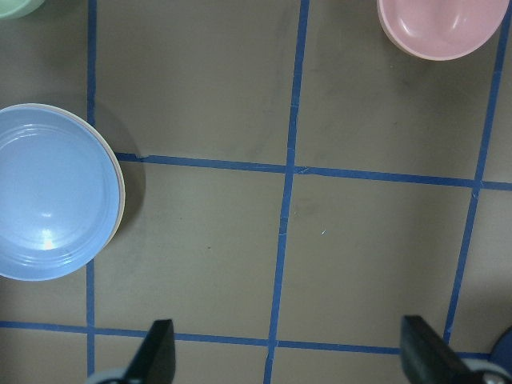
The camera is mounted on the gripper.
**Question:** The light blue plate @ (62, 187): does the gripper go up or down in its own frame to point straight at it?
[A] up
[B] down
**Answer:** A

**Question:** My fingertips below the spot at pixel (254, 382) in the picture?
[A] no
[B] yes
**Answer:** A

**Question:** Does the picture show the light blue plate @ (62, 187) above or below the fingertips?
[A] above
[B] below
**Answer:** A

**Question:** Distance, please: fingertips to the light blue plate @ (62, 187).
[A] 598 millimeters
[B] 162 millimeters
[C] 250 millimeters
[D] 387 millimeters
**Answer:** D

